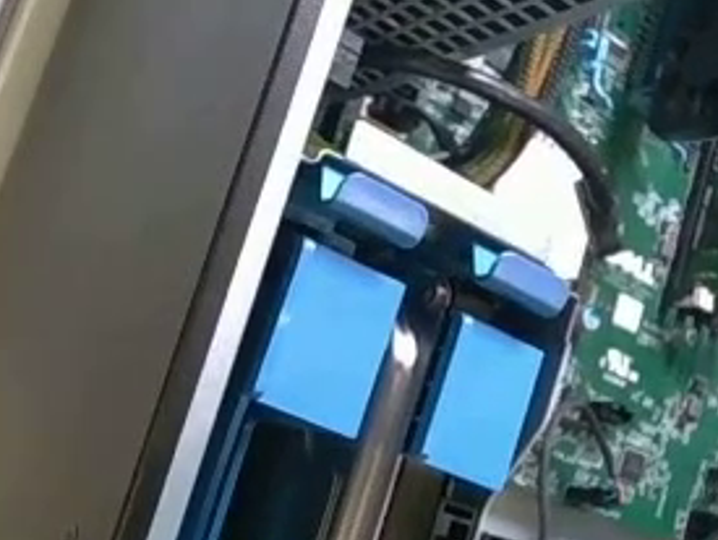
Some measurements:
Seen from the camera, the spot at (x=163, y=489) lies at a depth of one hundred thirty-one millimetres.
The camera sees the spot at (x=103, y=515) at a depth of one hundred thirty-six millimetres.
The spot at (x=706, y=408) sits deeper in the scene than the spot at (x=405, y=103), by ninety-four millimetres.
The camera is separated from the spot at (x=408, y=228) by one hundred sixty-two millimetres.
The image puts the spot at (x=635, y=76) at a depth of three hundred eighty-eight millimetres.
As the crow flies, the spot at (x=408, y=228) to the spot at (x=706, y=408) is two hundred eighty-six millimetres.
